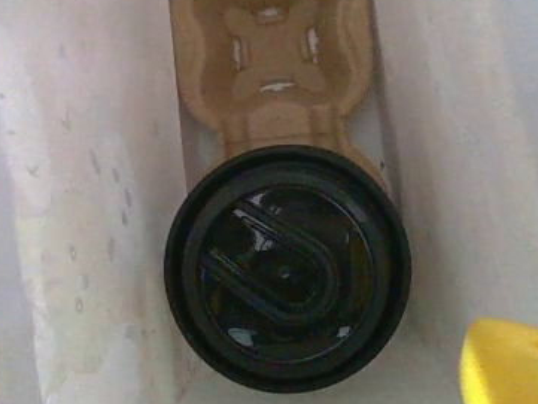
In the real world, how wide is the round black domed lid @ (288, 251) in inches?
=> 3.4 inches
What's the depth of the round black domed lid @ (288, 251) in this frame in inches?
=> 8.1 inches
